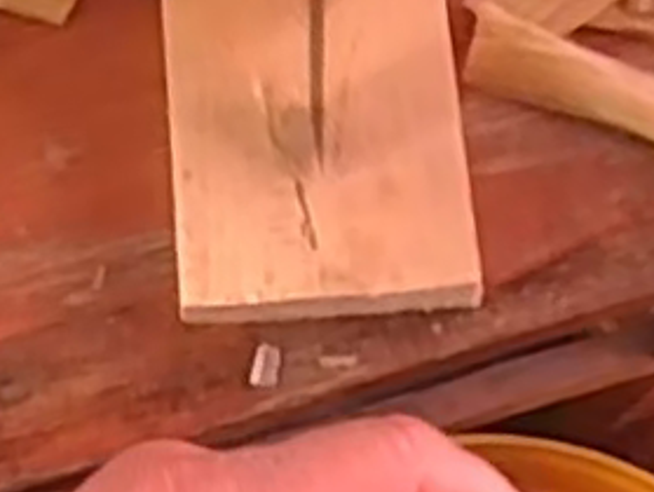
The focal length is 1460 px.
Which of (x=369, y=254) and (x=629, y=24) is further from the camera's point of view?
(x=629, y=24)

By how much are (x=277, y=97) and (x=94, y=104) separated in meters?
0.052

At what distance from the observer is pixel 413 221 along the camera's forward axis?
37.0 cm

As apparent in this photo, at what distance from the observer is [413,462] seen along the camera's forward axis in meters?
0.243

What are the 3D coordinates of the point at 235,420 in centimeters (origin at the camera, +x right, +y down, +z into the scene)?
(-2.3, 4.4, 36.6)

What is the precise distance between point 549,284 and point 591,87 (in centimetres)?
5.6

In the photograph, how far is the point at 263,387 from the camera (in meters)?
0.369

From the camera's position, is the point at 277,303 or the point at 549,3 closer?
the point at 277,303

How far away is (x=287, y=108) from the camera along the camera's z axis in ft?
1.241

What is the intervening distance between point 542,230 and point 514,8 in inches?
2.46

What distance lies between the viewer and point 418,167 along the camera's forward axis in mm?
377

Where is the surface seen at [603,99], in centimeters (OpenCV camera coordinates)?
(7.4, -4.0, 39.9)

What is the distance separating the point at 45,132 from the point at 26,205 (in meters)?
0.022

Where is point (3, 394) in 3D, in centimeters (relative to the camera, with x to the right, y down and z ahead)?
(-8.1, 3.8, 36.4)

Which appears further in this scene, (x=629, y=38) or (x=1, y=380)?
(x=629, y=38)

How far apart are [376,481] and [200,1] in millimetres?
187

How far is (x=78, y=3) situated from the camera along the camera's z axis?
40.1 centimetres

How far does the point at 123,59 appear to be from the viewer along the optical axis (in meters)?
0.397

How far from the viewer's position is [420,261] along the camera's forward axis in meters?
0.366

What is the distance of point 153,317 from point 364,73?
84mm

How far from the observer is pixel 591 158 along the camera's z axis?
0.399m
